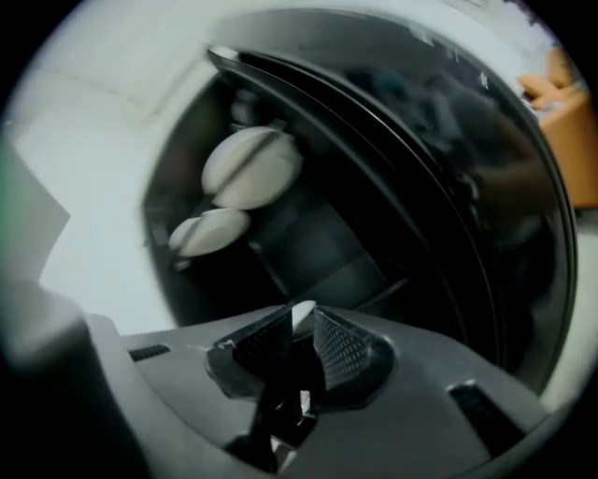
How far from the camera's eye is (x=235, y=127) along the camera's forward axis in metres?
0.16

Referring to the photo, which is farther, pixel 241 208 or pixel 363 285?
pixel 363 285

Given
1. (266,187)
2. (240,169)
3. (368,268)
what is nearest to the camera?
(240,169)

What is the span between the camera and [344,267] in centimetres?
35.9

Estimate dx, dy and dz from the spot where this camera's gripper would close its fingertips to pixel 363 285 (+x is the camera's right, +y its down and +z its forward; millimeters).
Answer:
(161, 73, 233)

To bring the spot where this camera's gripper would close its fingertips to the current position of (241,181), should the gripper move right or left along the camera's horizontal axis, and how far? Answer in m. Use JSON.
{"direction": "left", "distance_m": 0.078}

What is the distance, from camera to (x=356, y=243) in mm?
347

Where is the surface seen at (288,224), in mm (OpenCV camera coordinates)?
(-45, -39, 413)

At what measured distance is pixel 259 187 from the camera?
20.7 cm

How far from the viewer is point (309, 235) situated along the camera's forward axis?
0.39m

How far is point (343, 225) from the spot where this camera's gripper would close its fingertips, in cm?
28.7

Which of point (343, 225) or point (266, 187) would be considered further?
point (343, 225)

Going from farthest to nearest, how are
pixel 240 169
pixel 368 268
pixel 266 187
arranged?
pixel 368 268, pixel 266 187, pixel 240 169

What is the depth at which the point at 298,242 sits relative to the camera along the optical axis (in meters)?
0.40

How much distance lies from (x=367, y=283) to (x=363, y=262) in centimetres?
5.8

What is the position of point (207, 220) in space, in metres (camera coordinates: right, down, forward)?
(-0.149, -0.027, 0.195)

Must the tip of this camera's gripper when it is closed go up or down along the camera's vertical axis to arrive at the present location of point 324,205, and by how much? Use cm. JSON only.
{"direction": "up", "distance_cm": 13.9}

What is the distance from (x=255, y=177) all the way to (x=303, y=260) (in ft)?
0.89

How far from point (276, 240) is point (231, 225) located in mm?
195

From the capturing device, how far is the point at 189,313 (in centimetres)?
18.5

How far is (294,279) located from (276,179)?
0.29 metres

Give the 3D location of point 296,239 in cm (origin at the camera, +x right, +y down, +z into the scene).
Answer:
(-1.9, 0.8, 40.6)

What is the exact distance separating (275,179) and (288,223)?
0.681 ft

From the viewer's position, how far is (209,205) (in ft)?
0.62

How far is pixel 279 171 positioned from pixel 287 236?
0.23 metres

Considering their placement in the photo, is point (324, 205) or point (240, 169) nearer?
point (240, 169)

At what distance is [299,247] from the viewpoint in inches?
15.88
